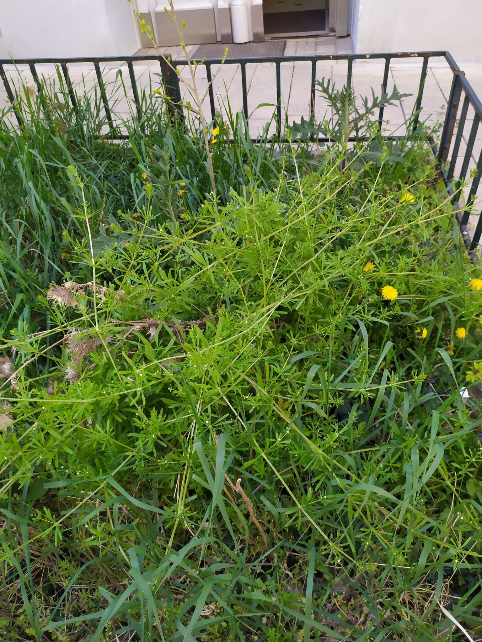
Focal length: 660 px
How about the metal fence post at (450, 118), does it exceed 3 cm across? yes
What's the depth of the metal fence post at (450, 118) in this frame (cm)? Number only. 310
